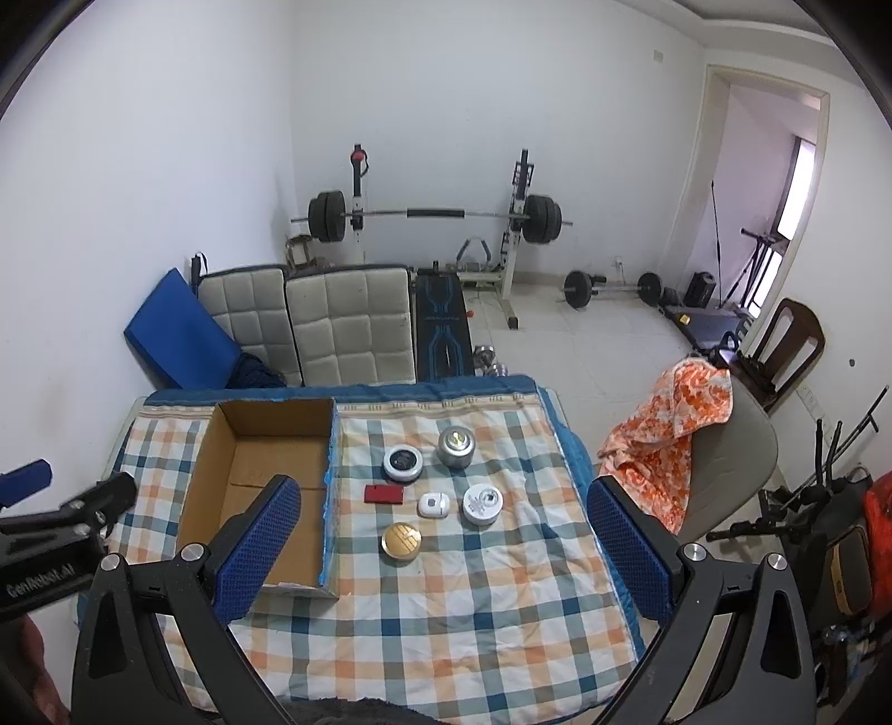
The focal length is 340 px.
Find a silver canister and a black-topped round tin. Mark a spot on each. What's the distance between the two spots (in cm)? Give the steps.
Silver canister: pixel (456, 446), depth ≈ 63.3 cm
Black-topped round tin: pixel (403, 464), depth ≈ 62.3 cm
Offset across the image ≈ 10.4 cm
Depth offset = 63.3 - 62.3 = 1.0 cm
Straight-line distance = √(offset across the image² + depth offset²) = √(10.4² + 1.0²) = 10.4 cm
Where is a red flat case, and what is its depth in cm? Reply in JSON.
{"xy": [383, 494], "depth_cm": 59.4}
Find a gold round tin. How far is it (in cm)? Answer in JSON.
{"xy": [400, 540], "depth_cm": 51.6}
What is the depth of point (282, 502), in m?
0.098
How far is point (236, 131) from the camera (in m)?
1.050
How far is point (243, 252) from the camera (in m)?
1.390
